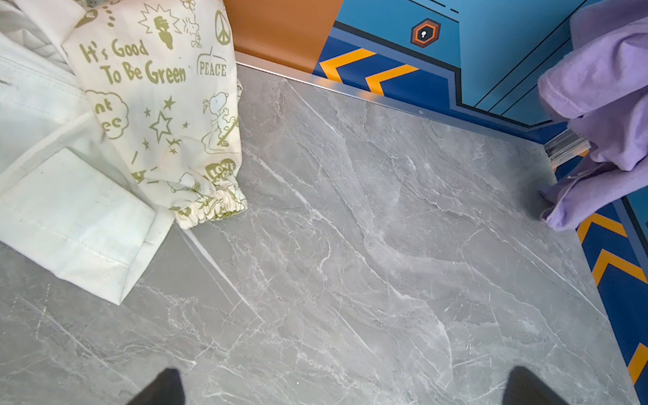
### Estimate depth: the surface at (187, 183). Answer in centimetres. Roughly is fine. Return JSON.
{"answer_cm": 31}

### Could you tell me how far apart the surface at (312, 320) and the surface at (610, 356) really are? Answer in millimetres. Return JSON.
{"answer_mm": 517}

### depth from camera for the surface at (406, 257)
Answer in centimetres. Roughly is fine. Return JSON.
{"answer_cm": 44}

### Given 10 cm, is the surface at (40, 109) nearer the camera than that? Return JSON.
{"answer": false}

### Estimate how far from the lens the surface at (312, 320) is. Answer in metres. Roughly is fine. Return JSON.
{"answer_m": 0.36}

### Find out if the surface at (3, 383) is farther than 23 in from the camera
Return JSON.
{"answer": false}

